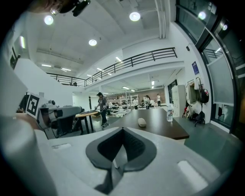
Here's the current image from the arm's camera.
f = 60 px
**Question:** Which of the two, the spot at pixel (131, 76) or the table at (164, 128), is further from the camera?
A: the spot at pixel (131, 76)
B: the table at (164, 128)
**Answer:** A

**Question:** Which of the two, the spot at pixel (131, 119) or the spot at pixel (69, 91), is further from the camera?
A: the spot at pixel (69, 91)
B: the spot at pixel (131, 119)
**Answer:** A

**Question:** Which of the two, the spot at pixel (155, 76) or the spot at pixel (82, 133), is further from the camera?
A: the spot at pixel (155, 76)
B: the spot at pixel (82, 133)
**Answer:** A

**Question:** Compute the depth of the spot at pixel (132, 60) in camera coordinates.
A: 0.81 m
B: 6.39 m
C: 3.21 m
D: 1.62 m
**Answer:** C

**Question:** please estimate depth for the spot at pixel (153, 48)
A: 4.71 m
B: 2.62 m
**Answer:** B

